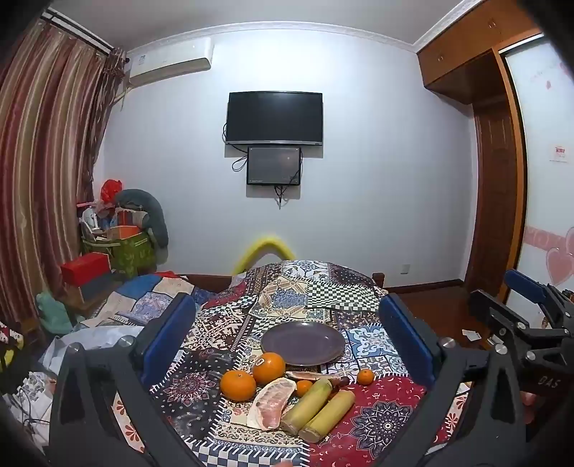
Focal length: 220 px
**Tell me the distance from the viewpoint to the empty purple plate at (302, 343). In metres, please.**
Approximately 0.48 metres.

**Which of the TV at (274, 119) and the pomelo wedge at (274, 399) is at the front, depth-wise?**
The pomelo wedge.

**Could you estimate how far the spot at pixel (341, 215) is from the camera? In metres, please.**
Approximately 1.72 metres.

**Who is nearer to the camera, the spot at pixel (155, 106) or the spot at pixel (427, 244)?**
The spot at pixel (155, 106).

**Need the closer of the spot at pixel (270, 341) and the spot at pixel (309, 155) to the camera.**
The spot at pixel (270, 341).

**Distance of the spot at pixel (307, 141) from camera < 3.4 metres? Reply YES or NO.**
YES.

